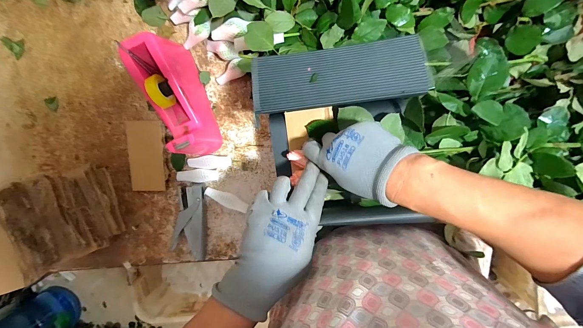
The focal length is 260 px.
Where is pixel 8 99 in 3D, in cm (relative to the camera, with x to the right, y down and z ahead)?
(-57.4, -13.1, 53.5)

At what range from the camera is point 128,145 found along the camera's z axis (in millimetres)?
521

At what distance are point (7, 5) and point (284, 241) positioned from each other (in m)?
0.713

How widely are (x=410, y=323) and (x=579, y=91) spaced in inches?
16.06

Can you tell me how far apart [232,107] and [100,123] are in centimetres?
27.6

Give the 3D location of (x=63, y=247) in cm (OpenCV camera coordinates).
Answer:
(-37.5, 13.7, 43.4)

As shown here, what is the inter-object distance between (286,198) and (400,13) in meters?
0.328

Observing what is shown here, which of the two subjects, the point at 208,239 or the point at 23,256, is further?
the point at 208,239

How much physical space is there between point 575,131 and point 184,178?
64.2 centimetres

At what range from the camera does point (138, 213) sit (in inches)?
21.73

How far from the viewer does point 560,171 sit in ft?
1.092

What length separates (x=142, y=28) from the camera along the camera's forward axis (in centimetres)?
50.1

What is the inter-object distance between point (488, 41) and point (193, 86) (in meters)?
0.479

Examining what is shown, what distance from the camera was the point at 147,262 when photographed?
22.15 inches

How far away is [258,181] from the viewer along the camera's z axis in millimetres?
518

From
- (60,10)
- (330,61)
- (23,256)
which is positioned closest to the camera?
(330,61)

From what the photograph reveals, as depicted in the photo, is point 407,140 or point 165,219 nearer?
point 407,140

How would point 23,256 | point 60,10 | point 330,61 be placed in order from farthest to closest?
1. point 60,10
2. point 23,256
3. point 330,61

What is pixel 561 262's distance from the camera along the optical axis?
0.725 ft

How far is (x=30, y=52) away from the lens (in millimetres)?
519

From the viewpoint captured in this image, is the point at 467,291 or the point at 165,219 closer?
the point at 467,291

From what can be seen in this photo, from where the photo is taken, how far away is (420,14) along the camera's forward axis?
0.407m

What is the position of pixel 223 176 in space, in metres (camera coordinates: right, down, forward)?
(-0.134, 0.024, 0.522)
